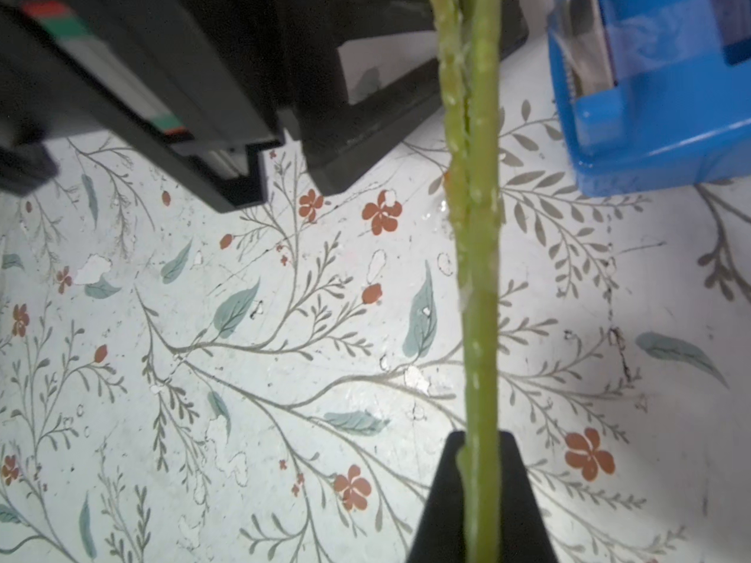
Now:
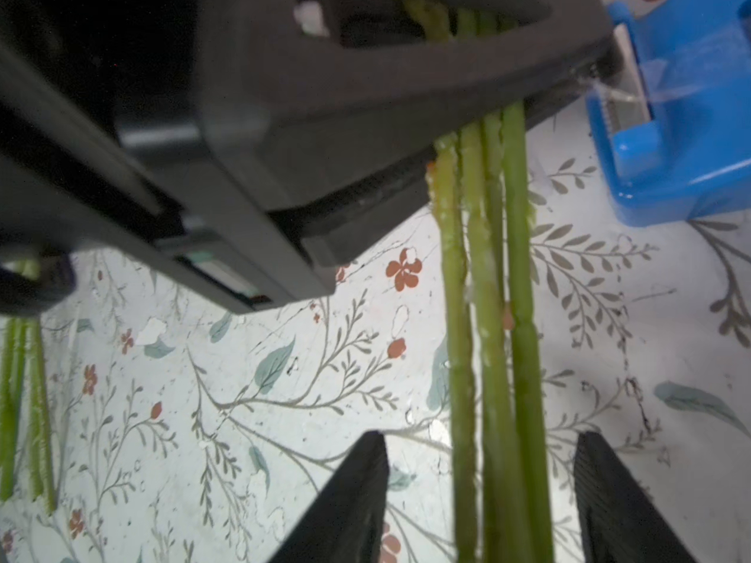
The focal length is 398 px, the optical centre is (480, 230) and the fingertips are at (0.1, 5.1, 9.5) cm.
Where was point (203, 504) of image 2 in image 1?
[157, 449]
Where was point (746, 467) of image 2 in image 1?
[720, 413]
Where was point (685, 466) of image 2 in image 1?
[662, 412]
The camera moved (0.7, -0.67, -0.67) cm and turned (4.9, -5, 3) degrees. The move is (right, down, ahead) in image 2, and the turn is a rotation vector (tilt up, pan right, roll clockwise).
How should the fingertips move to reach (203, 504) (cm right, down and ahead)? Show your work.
Same point in image 1: (157, 449)
Lens distortion: small
Corrected for the turn = (157, 449) rotated by (-4.9, 5, -3) degrees = (208, 495)
Disparity in y = 495 - 504 = -9 px, too small to triangulate
Depth: about 19.6 cm
Right of the camera: about -13.7 cm
Down from the camera: about 12.6 cm
From the fingertips = (right, down, depth) - fingertips = (-13.7, 12.6, 19.6) - (0.1, 5.1, 9.5) = (-13.8, 7.5, 10.1) cm
Between the fingers? no
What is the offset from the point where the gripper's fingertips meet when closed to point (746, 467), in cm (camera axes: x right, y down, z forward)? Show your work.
Same point in image 1: (720, 413)
Lens distortion: small
Corrected for the turn = (720, 413) rotated by (-4.9, 5, -3) degrees = (794, 454)
Disparity in x = 794 - 746 = 48 px
Pixels from centre = 794 - 480 = 314 px
Depth = (focal length * move right - pixels from centre * move ahead) / disparity = (398 * 0.7 - 314 * (-0.67)) / 48 = (278.6 - (-210.38)) / 48 = 488.98 / 48 = 10.2 cm
Right of the camera: about 6.8 cm
Down from the camera: about 5.7 cm
From the fingertips = (right, down, depth) - fingertips = (6.8, 5.7, 10.2) - (0.1, 5.1, 9.5) = (6.7, 0.6, 0.7) cm
Between the fingers? no
